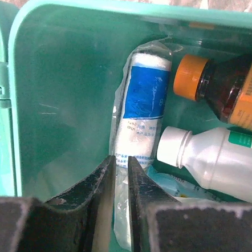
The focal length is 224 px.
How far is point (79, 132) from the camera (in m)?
0.141
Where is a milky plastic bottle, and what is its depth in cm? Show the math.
Pixel: (245, 168)
Edges: (231, 195), (248, 135)
Apparent size = √((248 − 231)² + (195 − 135)²) = 62 px
Real size ≈ 4.0 cm
Depth = focal length × real size ÷ apparent size = 224 × 4.0 ÷ 62 = 14.5 cm
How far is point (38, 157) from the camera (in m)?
0.116
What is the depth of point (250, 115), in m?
0.126
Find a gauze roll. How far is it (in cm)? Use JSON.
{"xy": [143, 104], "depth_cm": 15.6}
